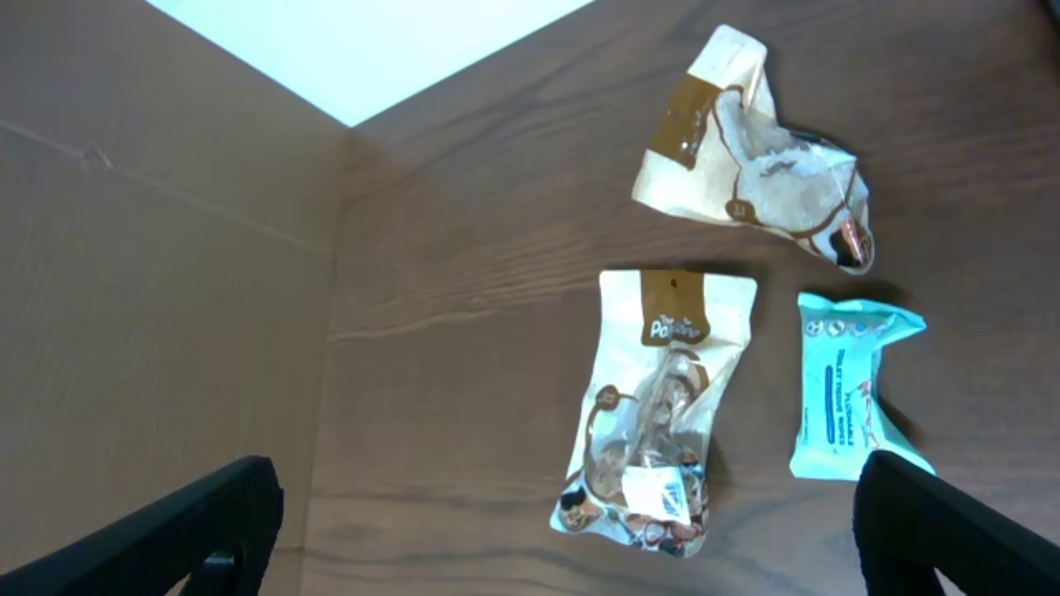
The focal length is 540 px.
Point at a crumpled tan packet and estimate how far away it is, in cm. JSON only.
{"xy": [754, 158], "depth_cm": 40.1}
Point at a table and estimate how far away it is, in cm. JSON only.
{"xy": [414, 249], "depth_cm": 66.9}
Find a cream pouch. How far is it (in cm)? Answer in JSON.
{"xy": [653, 413], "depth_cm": 42.0}
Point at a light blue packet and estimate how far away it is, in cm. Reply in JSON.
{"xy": [848, 389], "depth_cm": 33.3}
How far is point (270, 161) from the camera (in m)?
0.705
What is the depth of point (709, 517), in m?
0.405
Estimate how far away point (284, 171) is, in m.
0.719
